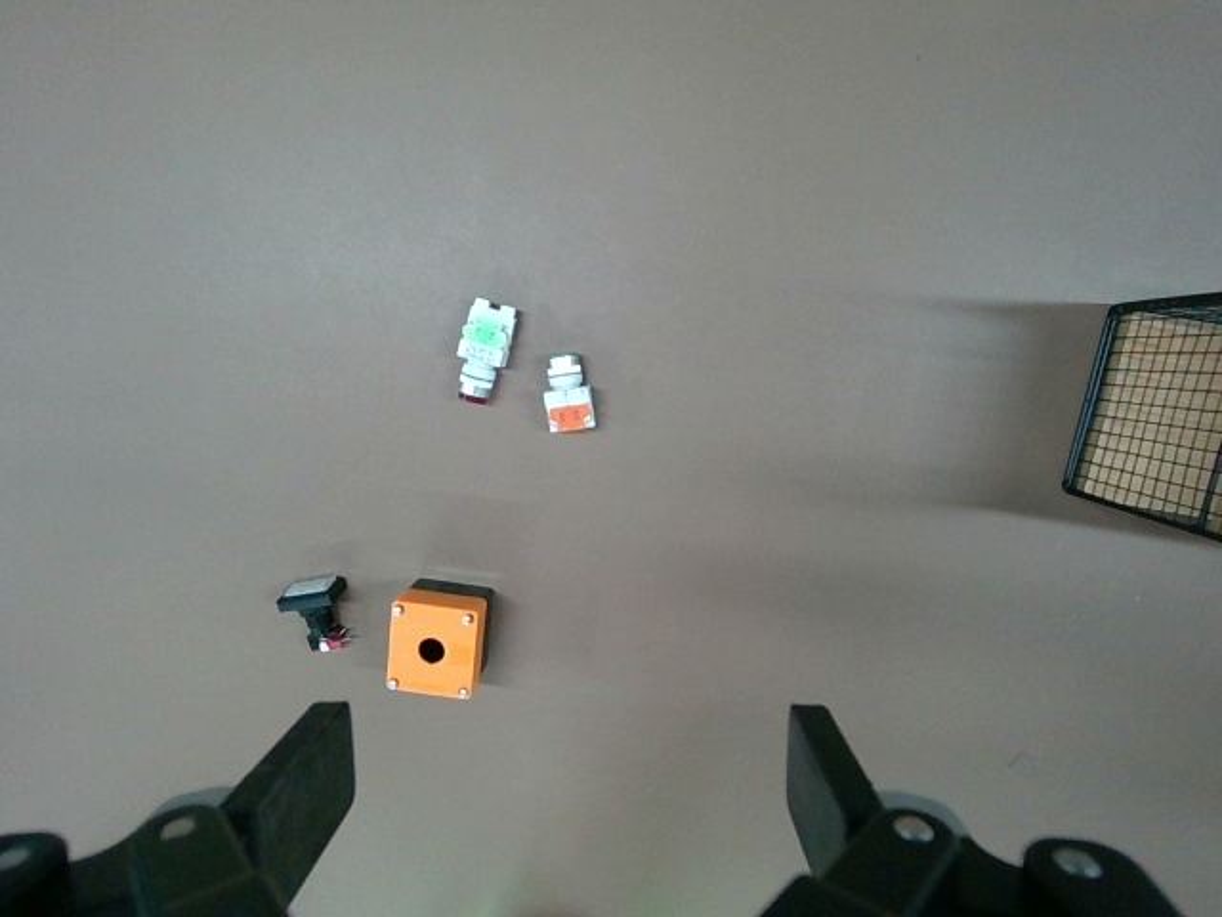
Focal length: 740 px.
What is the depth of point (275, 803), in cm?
11.7
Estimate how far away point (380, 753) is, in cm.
68.5
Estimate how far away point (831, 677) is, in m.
0.65
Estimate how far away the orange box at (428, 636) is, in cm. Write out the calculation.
Real size: about 7.7 cm
Opposite edges: (391, 633), (485, 643)
Apparent size = sqrt((485 - 391)^2 + (643 - 633)^2) = 95 px
Depth = focal length * real size / apparent size = 740 * 7.7 / 95 = 60.0 cm
